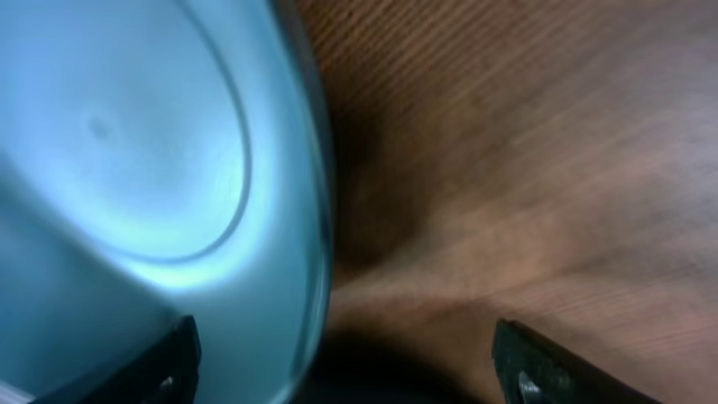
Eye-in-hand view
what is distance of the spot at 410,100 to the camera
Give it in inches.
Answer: 3.8 inches
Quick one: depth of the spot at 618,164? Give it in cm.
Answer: 9.1 centimetres
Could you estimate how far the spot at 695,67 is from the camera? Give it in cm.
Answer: 7.8 centimetres
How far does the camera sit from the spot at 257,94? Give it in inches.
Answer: 4.1 inches
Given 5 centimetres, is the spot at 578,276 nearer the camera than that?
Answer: no
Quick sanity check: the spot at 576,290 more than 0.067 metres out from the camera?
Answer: yes
